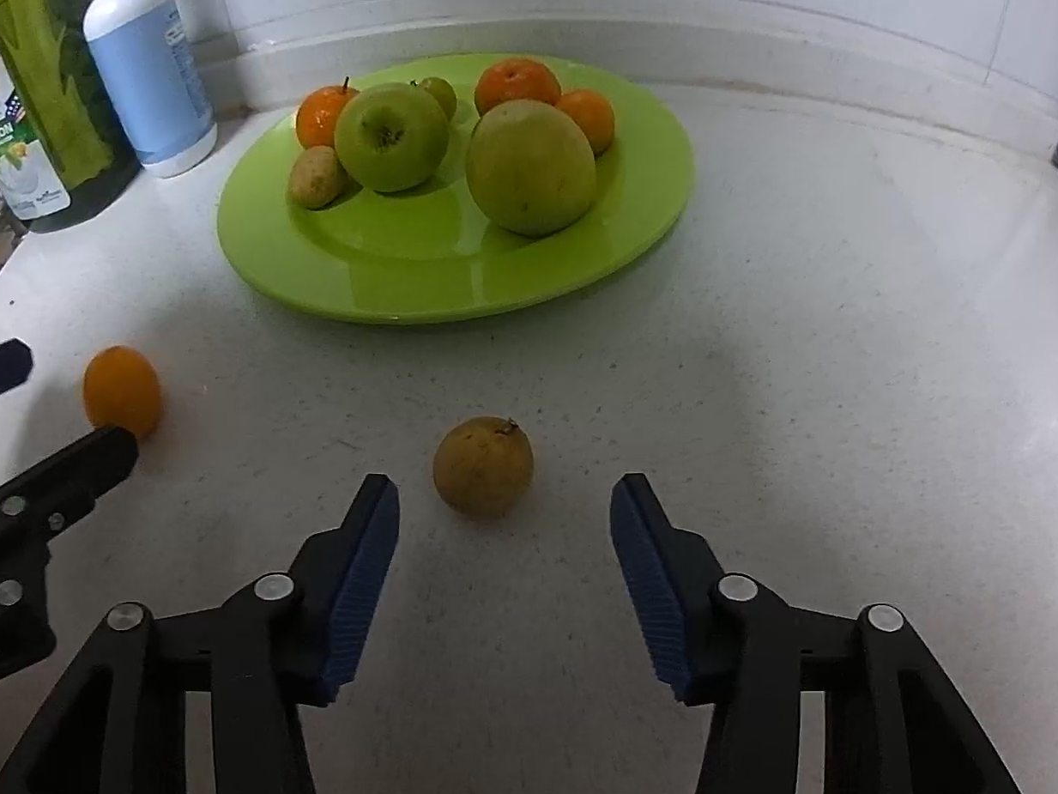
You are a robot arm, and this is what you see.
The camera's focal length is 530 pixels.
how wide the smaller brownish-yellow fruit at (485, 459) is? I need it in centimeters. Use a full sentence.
In reality, the smaller brownish-yellow fruit at (485, 459) is 2.7 cm wide.
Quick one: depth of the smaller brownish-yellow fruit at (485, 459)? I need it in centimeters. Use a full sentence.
The smaller brownish-yellow fruit at (485, 459) has a depth from the camera of 12.9 cm.
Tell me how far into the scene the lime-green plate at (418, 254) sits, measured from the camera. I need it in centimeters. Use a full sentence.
The camera sees the lime-green plate at (418, 254) at a depth of 20.4 cm.
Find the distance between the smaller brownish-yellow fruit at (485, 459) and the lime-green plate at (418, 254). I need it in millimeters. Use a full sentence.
The real-world distance between the smaller brownish-yellow fruit at (485, 459) and the lime-green plate at (418, 254) is approximately 102 mm.
